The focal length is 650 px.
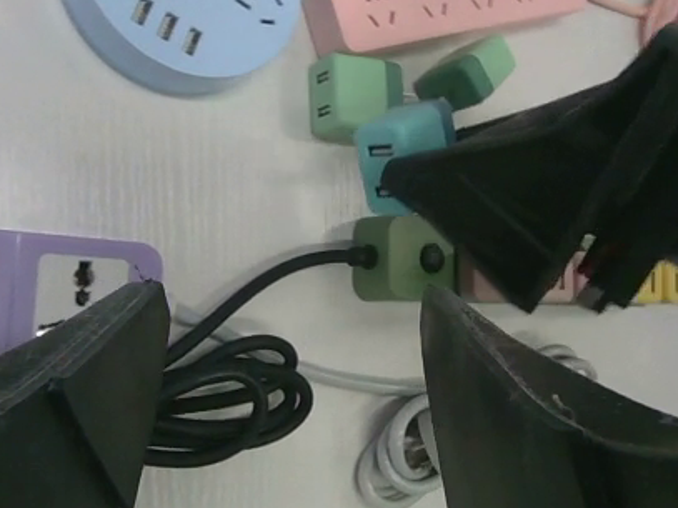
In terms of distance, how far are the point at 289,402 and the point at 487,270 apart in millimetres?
116

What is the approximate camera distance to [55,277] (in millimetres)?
236

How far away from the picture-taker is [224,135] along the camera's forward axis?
312 millimetres

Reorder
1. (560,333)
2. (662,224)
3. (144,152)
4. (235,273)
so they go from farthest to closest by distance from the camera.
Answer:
1. (560,333)
2. (235,273)
3. (144,152)
4. (662,224)

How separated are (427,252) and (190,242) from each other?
0.407ft

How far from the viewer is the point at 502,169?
22.8cm

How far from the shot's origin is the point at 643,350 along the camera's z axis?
51.8 centimetres

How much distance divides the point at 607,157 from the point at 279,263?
0.163 metres

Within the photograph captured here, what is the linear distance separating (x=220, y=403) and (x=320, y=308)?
0.264 ft

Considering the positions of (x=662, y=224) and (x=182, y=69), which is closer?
(x=662, y=224)

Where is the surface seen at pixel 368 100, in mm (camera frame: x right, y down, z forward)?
(15, -79, 334)

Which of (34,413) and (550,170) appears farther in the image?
(550,170)

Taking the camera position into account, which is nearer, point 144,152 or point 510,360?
point 510,360

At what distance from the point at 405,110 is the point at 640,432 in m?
0.220

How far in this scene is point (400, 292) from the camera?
1.101 feet

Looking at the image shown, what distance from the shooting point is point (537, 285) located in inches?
8.98

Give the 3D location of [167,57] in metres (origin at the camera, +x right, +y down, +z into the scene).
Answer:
(-0.072, -0.082, 0.267)

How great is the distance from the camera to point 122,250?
0.825 ft

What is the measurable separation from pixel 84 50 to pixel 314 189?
13.0 centimetres

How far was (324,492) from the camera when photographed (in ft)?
1.104

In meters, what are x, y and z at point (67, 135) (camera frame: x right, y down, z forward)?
(-0.115, -0.050, 0.269)

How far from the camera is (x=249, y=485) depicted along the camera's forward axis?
1.022 ft

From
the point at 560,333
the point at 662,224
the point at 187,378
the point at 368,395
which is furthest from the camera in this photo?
the point at 560,333
